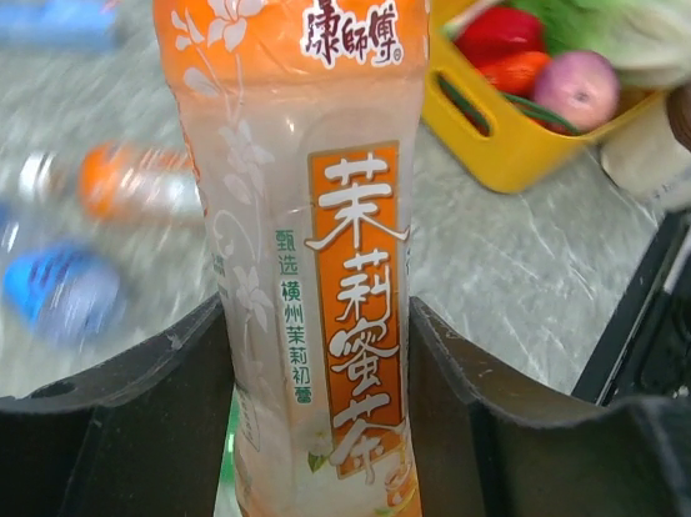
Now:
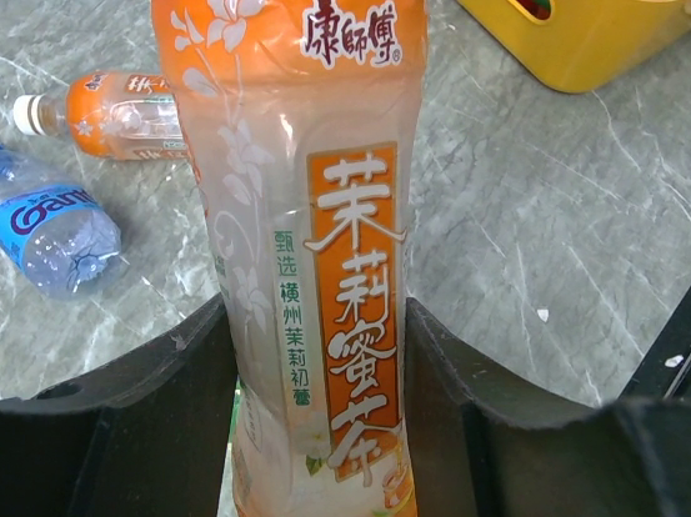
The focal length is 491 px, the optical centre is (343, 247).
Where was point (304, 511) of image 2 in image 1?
moved
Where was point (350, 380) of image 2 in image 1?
moved
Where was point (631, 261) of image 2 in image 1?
[550, 330]
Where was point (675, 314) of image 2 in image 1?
[584, 372]
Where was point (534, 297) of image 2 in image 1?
hidden
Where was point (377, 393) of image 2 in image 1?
moved
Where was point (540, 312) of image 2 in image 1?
hidden
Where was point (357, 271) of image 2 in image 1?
moved
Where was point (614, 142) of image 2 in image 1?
[534, 234]
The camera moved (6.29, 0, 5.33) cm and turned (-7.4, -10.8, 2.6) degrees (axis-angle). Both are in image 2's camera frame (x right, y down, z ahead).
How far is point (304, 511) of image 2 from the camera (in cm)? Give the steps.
Same point in image 1: it moved, so can't triangulate
Depth by eye ≈ 13.2 cm
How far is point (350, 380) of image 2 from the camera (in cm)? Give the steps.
Same point in image 1: it moved, so can't triangulate
Depth by eye ≈ 11.6 cm
